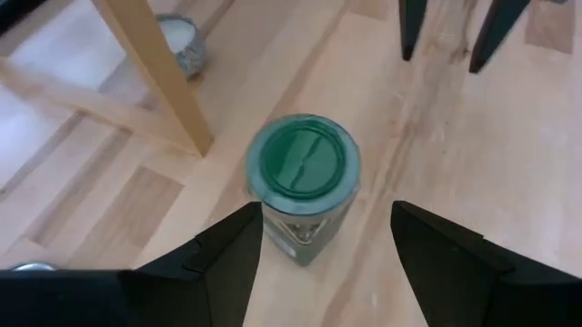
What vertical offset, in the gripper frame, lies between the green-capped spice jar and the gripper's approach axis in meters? 0.020 up
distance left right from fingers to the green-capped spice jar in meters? 0.007 to the left
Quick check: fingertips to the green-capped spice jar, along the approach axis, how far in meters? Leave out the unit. 0.013
